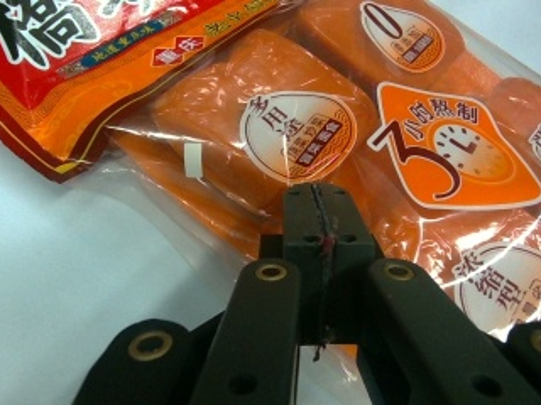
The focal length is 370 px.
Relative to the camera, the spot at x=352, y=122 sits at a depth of 11 cm.
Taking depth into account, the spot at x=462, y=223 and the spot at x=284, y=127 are 6 cm apart.
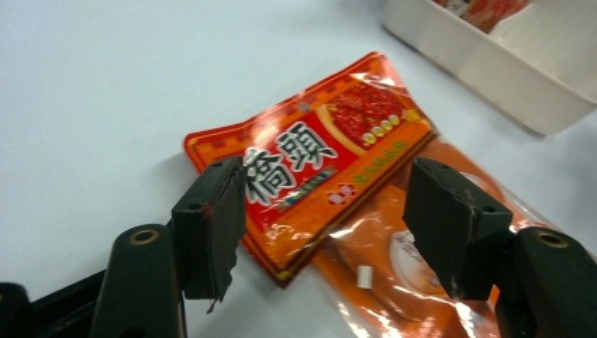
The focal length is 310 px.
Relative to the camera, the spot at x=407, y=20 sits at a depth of 31 cm.
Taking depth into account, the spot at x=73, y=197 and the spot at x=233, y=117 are 10 cm apart.
